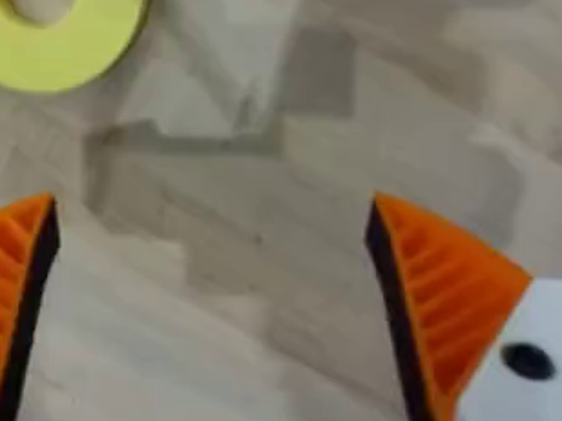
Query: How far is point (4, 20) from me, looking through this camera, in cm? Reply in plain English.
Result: The depth of point (4, 20) is 25.3 centimeters.
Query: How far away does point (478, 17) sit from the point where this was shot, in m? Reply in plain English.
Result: The camera is separated from point (478, 17) by 0.275 meters.
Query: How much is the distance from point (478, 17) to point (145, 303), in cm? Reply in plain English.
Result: The distance from point (478, 17) to point (145, 303) is 19.2 centimeters.
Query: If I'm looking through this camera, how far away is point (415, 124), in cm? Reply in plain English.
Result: The estimated depth of point (415, 124) from the camera is 28.9 centimeters.
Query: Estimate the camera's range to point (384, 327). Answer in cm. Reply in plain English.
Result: In camera coordinates, point (384, 327) has a depth of 32.1 centimeters.
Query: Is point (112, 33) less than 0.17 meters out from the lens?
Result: no
